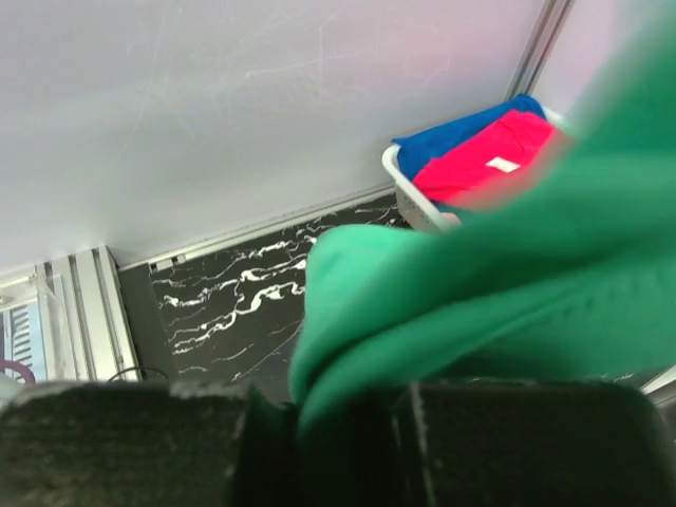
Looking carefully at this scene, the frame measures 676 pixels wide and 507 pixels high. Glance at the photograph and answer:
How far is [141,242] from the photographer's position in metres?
0.605

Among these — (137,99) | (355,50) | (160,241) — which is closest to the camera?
(137,99)

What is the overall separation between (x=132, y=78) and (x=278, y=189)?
0.261 meters

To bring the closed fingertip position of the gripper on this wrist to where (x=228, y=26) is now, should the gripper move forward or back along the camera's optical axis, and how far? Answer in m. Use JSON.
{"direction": "forward", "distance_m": 0.294}

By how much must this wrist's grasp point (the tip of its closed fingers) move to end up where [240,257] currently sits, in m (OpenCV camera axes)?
(-0.143, -0.021, 0.438)

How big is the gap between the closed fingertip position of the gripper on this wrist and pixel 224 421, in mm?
109

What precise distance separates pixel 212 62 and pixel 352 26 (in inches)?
7.04

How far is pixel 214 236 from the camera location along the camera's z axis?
23.99 inches

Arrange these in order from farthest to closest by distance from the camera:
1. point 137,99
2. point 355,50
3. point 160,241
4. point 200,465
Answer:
point 160,241 > point 355,50 > point 137,99 > point 200,465

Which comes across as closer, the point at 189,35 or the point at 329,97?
the point at 189,35

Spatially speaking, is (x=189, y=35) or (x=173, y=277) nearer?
(x=189, y=35)

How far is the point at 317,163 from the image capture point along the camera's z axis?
25.59 inches

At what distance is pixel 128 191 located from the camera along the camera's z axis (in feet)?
1.750

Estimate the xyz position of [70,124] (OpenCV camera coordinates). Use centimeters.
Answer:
(-29.3, -14.4, 44.1)

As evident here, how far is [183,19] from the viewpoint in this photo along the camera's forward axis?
41.7 cm

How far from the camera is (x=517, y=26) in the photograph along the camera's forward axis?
2.086ft

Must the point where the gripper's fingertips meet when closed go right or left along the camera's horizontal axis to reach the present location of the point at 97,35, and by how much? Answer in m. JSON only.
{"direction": "left", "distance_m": 0.233}

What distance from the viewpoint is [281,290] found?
0.558 metres

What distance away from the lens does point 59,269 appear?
0.548 m

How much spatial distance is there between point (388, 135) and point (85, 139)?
1.411 feet

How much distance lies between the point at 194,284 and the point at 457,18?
0.518 meters

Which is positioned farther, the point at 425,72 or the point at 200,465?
the point at 425,72

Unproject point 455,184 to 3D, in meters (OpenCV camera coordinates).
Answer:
(0.155, -0.100, 0.563)

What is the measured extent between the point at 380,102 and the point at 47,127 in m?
0.427

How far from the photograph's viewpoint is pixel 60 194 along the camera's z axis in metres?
0.495

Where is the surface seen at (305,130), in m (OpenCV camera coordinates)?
(-0.052, -0.183, 0.594)

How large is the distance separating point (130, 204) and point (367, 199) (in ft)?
1.150
